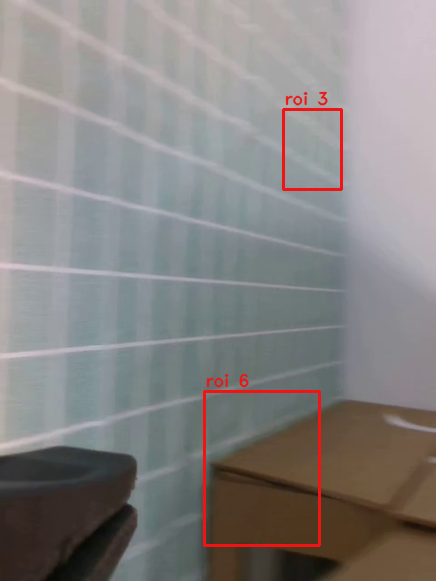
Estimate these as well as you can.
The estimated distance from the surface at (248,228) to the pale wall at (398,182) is 29.0 centimetres.
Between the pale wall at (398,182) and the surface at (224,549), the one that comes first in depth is the surface at (224,549).
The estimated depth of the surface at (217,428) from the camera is 46.9 centimetres.
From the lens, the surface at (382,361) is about 71.3 centimetres away.
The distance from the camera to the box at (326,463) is 47.0 centimetres.
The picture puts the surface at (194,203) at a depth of 43.6 centimetres.
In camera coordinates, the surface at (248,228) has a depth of 51.1 centimetres.
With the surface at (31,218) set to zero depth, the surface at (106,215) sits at 4.9 centimetres.
